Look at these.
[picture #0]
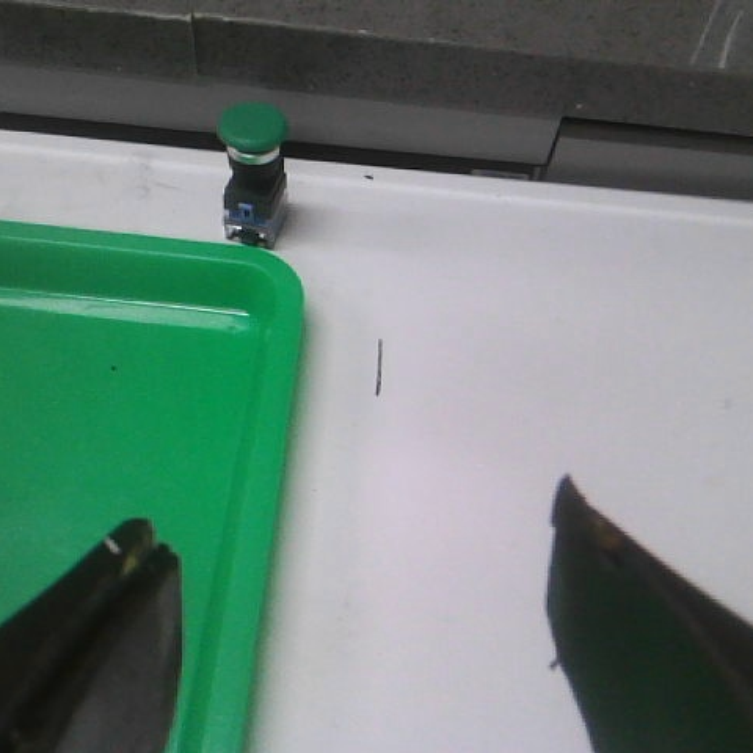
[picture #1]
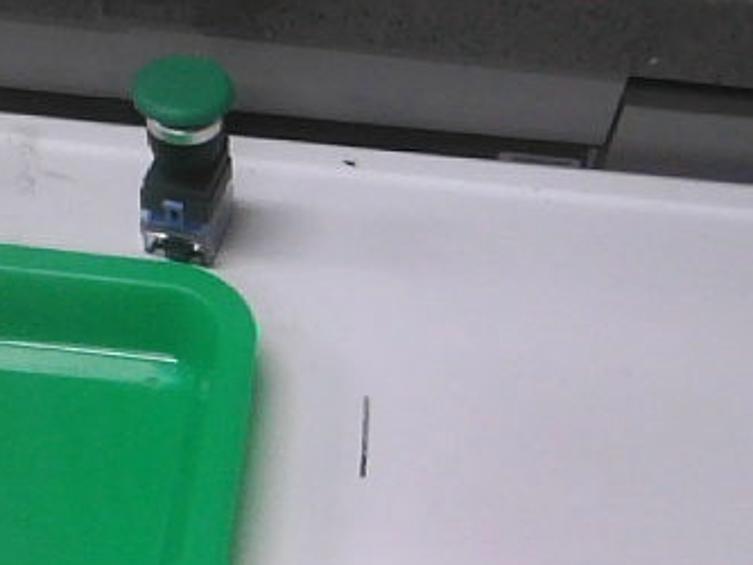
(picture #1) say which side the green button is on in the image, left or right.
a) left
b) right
a)
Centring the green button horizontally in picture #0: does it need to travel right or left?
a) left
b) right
b)
